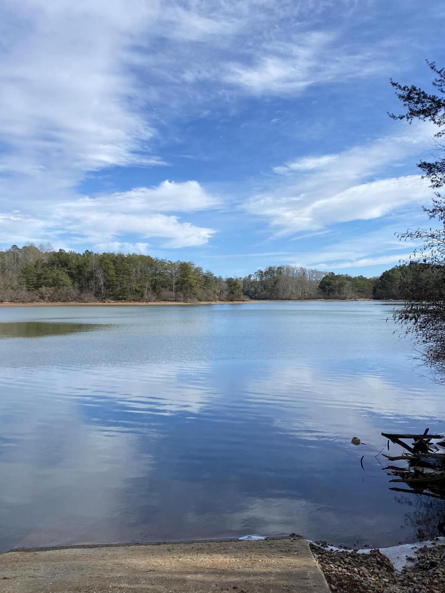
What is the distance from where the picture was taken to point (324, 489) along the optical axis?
7.52m

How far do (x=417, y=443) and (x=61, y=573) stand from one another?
7.13m

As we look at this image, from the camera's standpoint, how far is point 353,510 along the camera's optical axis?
6.75 metres

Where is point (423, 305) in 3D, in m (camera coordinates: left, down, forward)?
(-3.74, 0.17, 8.41)

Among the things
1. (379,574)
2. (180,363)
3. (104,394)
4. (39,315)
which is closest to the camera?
(379,574)

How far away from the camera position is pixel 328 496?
7246mm

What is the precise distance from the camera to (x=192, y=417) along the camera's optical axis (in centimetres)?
1215

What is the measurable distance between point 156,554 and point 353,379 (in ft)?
45.0

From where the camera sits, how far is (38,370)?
19.2 meters

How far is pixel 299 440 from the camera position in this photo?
10.1 metres

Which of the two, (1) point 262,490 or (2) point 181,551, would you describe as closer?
(2) point 181,551

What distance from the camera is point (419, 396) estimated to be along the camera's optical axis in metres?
14.7

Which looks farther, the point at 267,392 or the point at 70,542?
the point at 267,392

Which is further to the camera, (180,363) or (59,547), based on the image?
(180,363)

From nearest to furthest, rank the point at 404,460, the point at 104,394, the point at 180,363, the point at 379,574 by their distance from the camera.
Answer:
the point at 379,574 < the point at 404,460 < the point at 104,394 < the point at 180,363

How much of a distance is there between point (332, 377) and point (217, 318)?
133 feet

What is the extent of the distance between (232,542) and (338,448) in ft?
15.6

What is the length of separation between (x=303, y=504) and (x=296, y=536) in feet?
4.06

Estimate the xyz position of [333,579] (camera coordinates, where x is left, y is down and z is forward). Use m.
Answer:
(-1.04, 2.66, 4.18)

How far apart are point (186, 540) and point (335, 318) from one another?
55.4 meters

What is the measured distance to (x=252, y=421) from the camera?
38.5ft

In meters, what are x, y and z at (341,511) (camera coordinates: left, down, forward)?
(-1.79, 3.23, 6.72)

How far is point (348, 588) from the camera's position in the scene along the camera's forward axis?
13.1 feet
